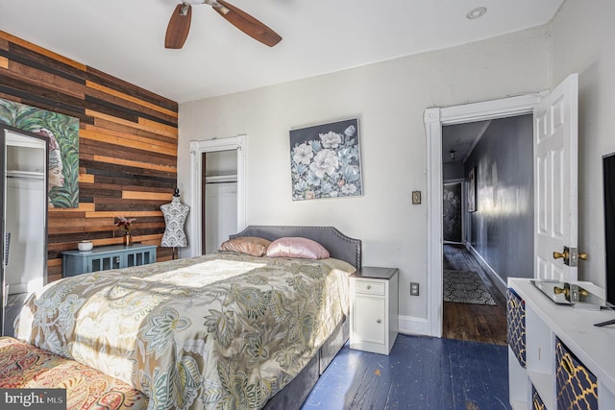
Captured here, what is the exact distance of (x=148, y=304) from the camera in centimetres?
148

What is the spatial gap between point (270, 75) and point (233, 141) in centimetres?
99

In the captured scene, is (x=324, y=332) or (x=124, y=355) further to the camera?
(x=324, y=332)

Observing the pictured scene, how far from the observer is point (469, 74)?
9.35 feet

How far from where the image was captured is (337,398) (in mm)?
1950

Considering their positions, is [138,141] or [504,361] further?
[138,141]

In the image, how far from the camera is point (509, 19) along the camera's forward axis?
2.51 metres

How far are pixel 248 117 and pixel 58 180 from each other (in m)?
2.15

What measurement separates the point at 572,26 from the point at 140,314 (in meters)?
3.26

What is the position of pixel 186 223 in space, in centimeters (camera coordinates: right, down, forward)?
(-173, 26, 439)

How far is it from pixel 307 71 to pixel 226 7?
5.28 ft

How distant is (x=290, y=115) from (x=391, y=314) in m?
2.45

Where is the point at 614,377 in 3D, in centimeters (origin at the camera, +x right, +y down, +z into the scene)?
(78, 44, 78)

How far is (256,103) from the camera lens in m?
3.91

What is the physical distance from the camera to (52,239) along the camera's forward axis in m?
3.07

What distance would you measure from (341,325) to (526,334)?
4.65 ft

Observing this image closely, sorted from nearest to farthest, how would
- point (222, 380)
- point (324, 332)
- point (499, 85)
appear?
point (222, 380), point (324, 332), point (499, 85)

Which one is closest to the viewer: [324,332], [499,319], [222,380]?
[222,380]

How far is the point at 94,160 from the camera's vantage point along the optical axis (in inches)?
136

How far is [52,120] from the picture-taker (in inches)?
119

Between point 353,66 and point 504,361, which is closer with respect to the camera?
point 504,361

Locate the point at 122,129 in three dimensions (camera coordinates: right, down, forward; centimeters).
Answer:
(-225, -92, 373)

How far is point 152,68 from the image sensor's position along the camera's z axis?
341cm
